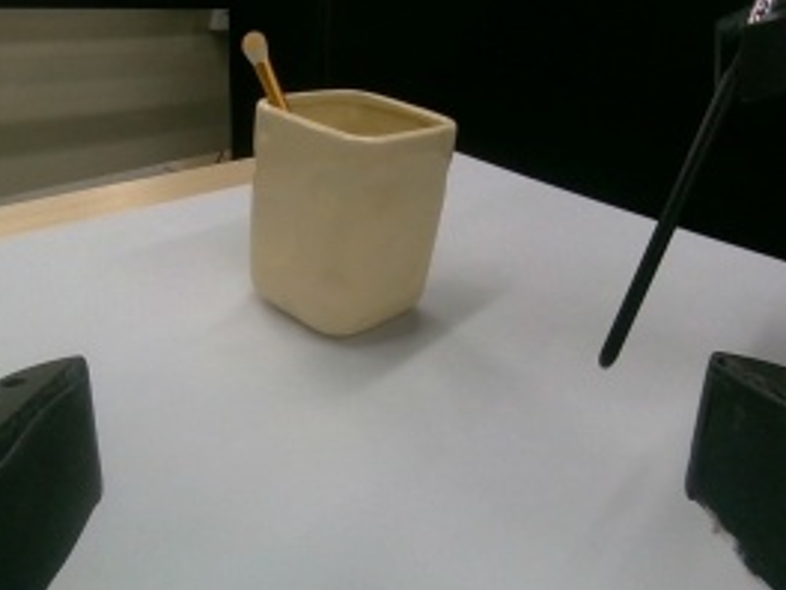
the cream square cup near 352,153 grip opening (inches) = 3.9
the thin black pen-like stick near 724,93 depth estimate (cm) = 20.1
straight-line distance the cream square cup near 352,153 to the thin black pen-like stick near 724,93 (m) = 0.144
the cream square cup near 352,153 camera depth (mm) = 289
